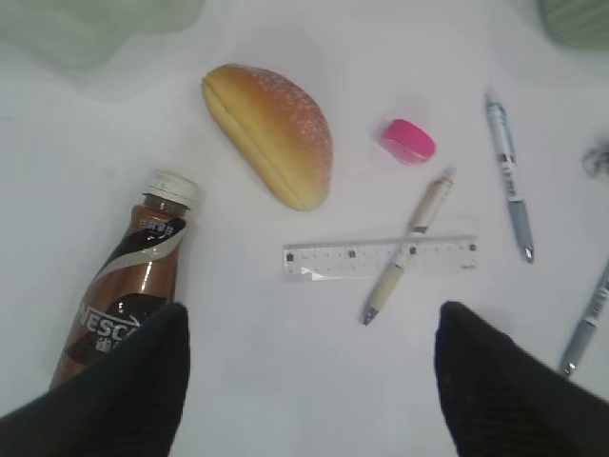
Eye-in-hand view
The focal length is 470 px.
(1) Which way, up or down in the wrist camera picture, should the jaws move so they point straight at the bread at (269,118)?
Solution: Up.
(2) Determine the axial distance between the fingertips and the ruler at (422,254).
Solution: 249mm.
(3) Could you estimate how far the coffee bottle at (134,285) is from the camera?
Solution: 293mm.
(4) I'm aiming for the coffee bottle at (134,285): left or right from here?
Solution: Left.
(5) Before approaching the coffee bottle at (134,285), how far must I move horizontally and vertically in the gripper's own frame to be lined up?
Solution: Left 109mm, down 74mm.
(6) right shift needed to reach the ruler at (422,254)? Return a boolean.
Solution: True
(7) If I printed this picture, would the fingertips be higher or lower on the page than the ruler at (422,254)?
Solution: Lower.
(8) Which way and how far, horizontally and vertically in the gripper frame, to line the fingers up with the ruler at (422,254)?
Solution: Right 93mm, down 99mm.
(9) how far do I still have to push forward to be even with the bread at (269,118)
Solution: 202mm.
